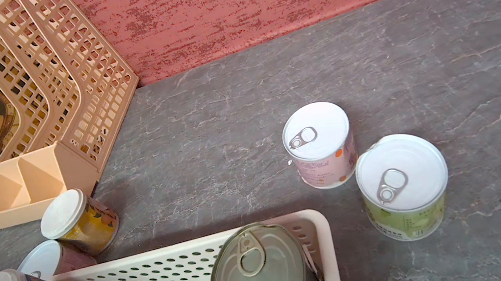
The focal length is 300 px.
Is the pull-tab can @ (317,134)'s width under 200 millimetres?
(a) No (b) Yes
(b) Yes

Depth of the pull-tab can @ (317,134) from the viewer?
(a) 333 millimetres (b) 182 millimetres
(a) 333 millimetres

